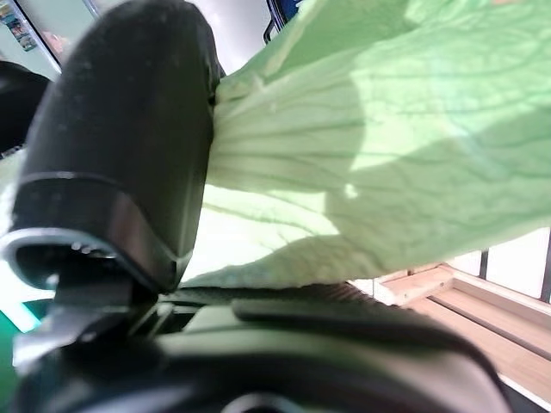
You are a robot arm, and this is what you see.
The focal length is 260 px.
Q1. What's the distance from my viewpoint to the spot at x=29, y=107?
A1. about 17 centimeters

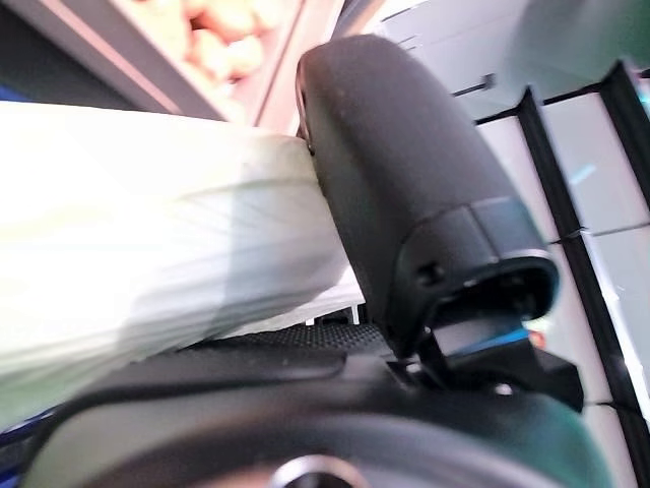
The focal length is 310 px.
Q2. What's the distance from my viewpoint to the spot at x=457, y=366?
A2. about 5 centimeters

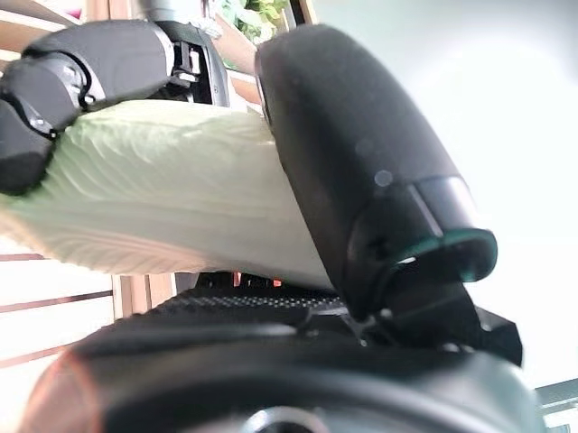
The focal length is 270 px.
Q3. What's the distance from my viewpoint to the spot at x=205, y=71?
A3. about 20 centimeters

